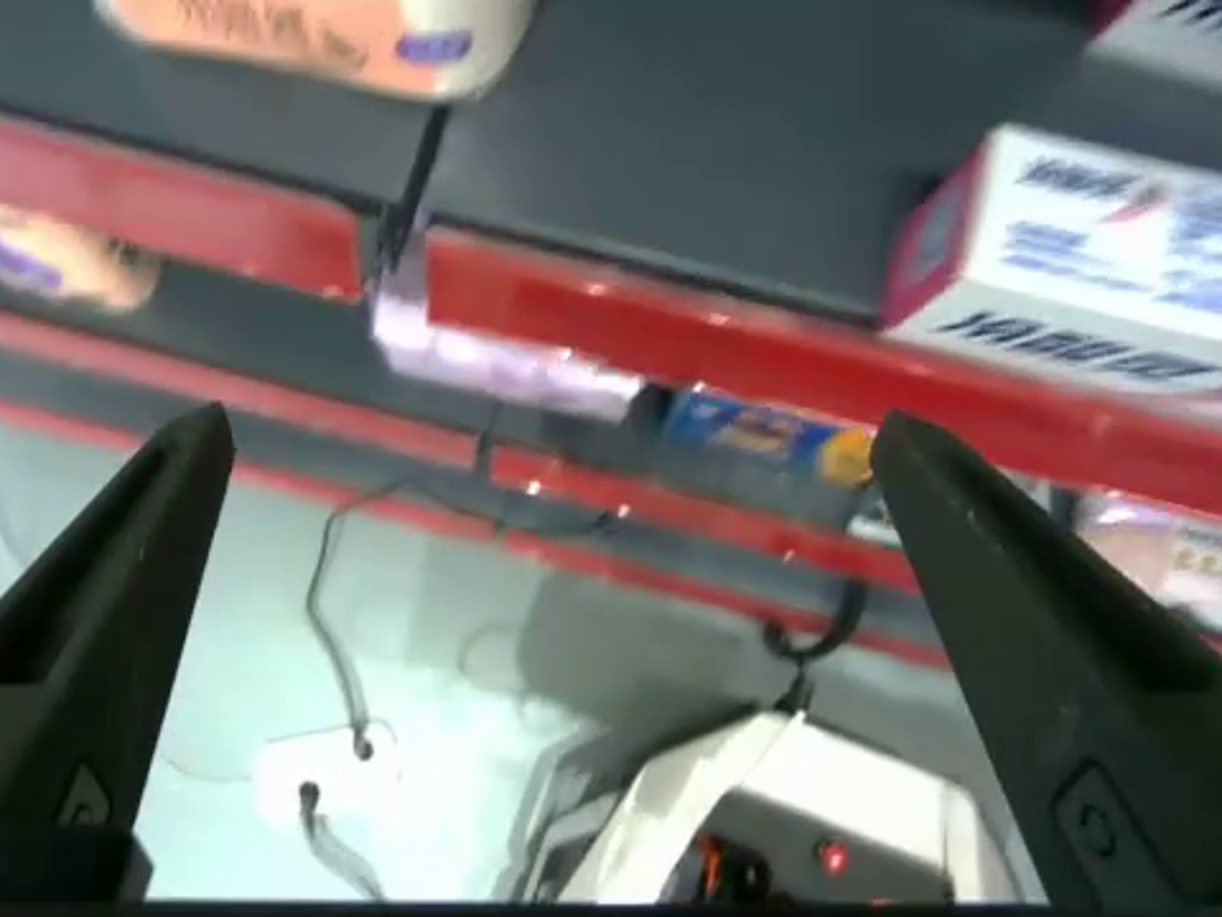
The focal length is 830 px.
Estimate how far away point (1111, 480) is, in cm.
28.7
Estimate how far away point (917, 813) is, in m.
0.869
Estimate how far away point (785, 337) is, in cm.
27.6
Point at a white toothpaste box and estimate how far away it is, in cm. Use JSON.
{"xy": [1134, 255], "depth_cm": 22.0}
